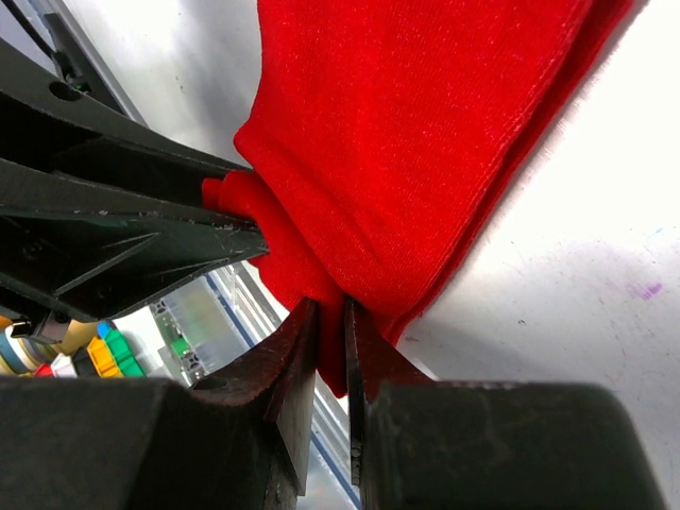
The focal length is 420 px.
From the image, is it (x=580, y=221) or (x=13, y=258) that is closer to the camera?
(x=580, y=221)

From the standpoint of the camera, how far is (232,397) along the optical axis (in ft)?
0.202

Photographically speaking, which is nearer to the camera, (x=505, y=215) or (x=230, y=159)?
(x=505, y=215)

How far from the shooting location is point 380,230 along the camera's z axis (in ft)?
0.371

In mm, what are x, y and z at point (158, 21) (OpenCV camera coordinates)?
(-86, -104, 186)

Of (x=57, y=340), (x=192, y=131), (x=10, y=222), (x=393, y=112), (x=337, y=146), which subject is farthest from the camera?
(x=192, y=131)

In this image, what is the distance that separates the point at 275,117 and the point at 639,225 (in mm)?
101

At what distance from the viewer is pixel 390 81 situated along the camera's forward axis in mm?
89

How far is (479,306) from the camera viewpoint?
4.08 inches

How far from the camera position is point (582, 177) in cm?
6.8

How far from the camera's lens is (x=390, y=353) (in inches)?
3.61

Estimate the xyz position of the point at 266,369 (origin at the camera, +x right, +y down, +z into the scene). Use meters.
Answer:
(-0.016, 0.023, 0.082)

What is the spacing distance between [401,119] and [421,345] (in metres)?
0.074

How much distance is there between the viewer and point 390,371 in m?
0.081

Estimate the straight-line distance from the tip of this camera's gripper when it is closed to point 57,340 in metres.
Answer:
0.111

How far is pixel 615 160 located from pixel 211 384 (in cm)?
7.5

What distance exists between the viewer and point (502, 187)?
3.15 inches

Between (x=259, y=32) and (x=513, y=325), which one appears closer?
(x=513, y=325)

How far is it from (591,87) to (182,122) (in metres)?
0.216

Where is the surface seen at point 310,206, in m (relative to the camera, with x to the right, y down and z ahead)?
(-0.012, -0.014, 0.129)

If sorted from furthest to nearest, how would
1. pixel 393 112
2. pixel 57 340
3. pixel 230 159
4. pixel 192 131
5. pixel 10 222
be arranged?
pixel 192 131 > pixel 230 159 > pixel 57 340 > pixel 10 222 > pixel 393 112

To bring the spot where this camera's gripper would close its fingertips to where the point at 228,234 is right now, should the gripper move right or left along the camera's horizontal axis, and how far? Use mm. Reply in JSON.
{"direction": "left", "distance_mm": 35}

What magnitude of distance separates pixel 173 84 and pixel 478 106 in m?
0.186

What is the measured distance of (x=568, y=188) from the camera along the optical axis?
0.233 feet

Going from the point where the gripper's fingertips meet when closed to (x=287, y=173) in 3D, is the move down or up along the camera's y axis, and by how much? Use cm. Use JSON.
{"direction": "up", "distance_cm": 4.3}

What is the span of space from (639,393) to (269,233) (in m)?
0.107

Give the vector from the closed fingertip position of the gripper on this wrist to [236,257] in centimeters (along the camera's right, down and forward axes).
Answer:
(-3.5, -1.7, 0.3)
